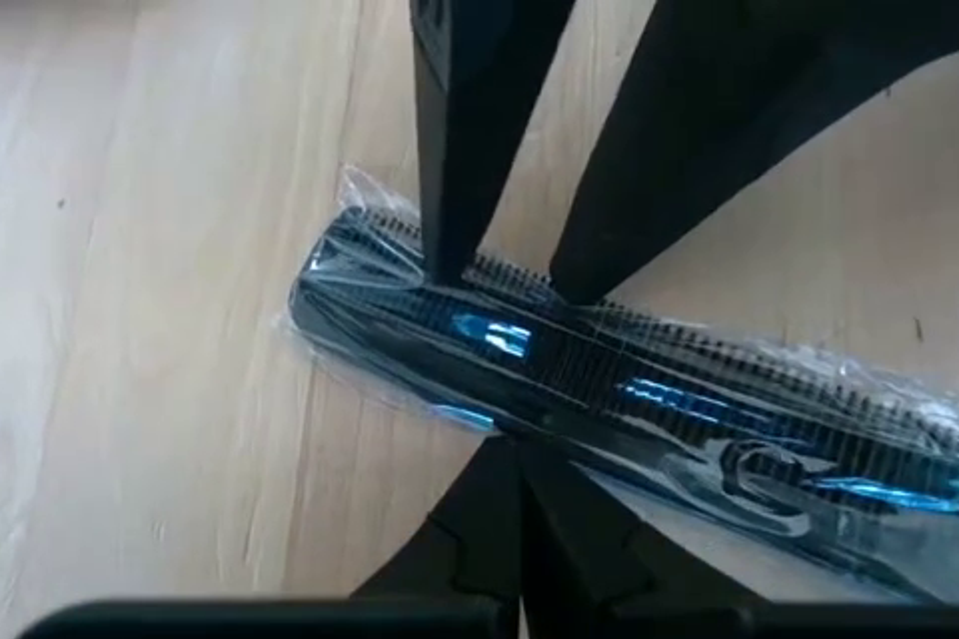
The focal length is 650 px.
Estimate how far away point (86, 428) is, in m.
0.113
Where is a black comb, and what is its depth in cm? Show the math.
Pixel: (872, 486)
Edges: (635, 484), (690, 328)
Apparent span = √((690 − 635)² + (484 − 328)²) = 165 px
Actual span ≈ 2.9 cm
Depth = focal length × actual span / apparent span = 650 × 2.9 / 165 = 11.4 cm
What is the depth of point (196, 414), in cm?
11.3
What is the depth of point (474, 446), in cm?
11.0
